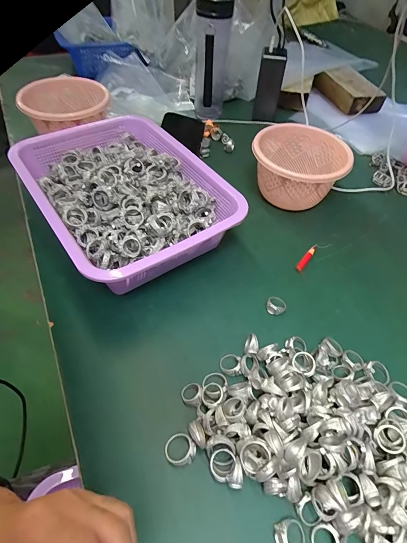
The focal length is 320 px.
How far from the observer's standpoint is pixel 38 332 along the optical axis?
1103 millimetres

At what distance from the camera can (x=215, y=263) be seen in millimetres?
447

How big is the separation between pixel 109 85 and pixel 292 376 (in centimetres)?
73.9

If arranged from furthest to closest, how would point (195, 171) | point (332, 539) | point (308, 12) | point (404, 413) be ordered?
point (308, 12)
point (195, 171)
point (404, 413)
point (332, 539)

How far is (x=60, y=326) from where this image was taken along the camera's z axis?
15.03 inches

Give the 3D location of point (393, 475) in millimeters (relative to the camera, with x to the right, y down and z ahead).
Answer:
(162, 174, 272)

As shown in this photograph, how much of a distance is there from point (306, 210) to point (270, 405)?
1.121ft

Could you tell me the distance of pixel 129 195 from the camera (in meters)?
0.405

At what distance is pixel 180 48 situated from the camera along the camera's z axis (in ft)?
2.441

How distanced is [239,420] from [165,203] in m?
0.265

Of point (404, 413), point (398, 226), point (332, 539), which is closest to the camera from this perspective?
point (332, 539)

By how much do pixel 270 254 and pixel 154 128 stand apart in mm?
275

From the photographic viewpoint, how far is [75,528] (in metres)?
0.172

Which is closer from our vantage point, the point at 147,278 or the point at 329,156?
the point at 147,278

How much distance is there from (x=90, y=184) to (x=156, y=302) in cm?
18.8

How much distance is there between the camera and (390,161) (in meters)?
0.604

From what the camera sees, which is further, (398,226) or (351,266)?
(398,226)

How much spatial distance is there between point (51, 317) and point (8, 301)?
3.233ft

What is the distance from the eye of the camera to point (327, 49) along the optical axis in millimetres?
1053

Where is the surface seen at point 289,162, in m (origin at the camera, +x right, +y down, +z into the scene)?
(0.157, -0.198, 0.579)

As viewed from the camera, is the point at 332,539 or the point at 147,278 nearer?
the point at 332,539

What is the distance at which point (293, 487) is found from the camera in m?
0.269

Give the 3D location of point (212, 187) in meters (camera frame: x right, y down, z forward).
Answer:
(0.012, -0.115, 0.437)
